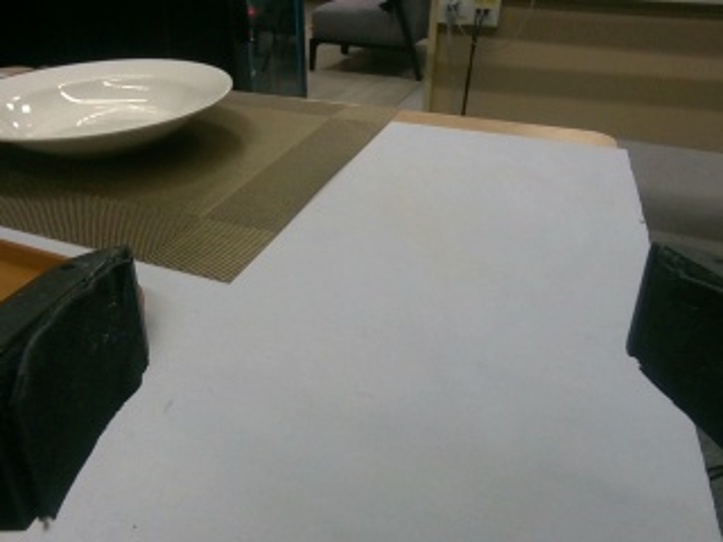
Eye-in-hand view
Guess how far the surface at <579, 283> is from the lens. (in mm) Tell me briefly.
Around 239 mm.
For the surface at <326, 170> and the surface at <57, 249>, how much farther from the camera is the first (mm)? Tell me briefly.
88 mm, approximately.
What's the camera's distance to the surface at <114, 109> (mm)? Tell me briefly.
About 435 mm from the camera.
